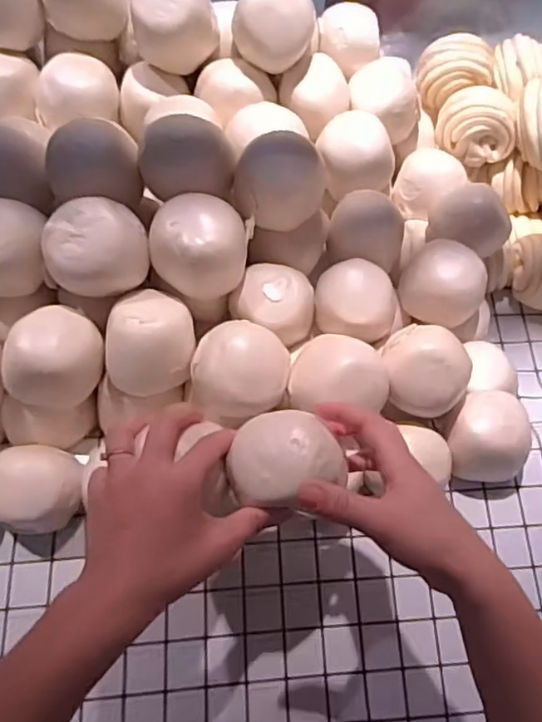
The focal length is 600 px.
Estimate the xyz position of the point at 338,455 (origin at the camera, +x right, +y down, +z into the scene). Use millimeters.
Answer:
(51, 71, 443)

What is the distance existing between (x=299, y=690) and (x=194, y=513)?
25.0 cm

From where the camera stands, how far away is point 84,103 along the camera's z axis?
690 millimetres

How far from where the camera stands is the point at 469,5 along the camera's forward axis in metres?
0.972

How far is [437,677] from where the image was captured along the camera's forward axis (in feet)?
1.727

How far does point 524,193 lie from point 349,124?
0.276m

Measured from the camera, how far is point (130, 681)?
54.7 cm

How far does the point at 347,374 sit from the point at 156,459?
0.180 metres

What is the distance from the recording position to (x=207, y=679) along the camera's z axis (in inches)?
21.30

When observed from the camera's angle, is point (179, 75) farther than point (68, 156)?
Yes

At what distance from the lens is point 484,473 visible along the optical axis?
557mm

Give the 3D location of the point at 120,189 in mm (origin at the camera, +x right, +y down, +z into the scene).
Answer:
(-142, -163, 607)

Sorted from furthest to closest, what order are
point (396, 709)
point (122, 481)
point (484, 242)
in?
point (484, 242) > point (396, 709) > point (122, 481)

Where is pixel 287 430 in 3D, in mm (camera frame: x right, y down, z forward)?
(13, 51, 433)

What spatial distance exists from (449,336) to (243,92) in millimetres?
353

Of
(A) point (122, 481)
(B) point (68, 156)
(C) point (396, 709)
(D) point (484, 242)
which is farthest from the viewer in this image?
(D) point (484, 242)

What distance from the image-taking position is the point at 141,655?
0.555 meters

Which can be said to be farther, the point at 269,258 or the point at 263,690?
the point at 269,258

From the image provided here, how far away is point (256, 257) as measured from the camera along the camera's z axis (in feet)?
2.040

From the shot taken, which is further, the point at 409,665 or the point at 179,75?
the point at 179,75

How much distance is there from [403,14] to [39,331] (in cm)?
79.2

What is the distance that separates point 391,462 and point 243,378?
174mm

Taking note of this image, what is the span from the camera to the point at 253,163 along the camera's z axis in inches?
22.41
